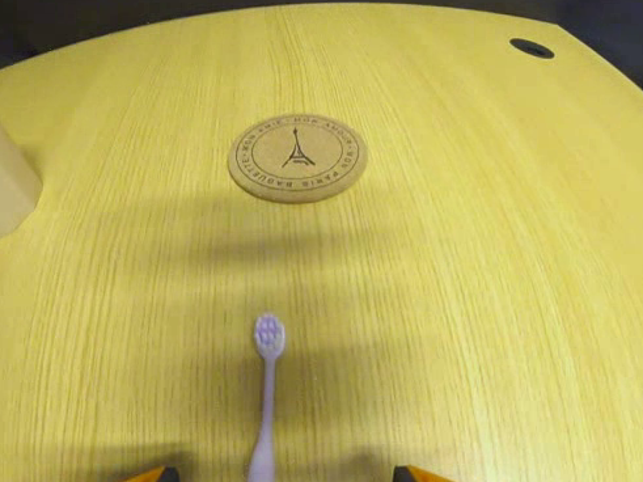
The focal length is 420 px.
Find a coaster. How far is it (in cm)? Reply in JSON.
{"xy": [296, 156], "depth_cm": 26.8}
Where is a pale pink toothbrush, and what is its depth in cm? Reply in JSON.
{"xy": [267, 329], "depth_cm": 21.0}
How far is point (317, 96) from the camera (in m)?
0.305
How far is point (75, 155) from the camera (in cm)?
30.5
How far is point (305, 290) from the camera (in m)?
0.221
